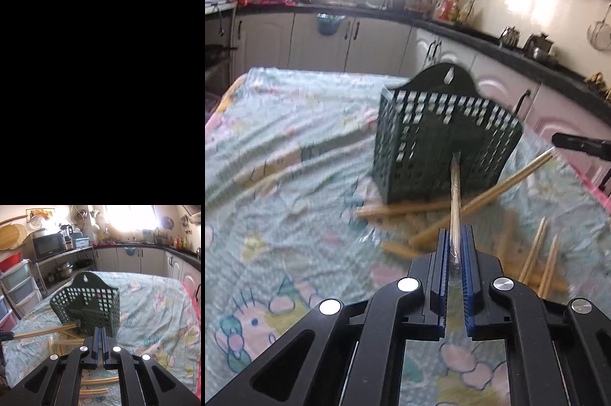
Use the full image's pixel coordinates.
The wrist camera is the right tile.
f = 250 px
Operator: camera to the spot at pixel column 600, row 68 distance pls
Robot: 32.1 inches
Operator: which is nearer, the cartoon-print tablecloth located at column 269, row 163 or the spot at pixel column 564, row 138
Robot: The spot at pixel column 564, row 138
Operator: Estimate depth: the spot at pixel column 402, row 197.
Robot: 11.7 inches
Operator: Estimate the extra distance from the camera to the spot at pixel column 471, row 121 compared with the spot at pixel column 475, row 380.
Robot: 5.1 inches
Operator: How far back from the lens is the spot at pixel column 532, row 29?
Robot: 44.5 inches
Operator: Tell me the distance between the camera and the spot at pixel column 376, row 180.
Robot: 12.5 inches
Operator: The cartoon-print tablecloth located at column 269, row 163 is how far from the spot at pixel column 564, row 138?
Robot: 14.2 inches
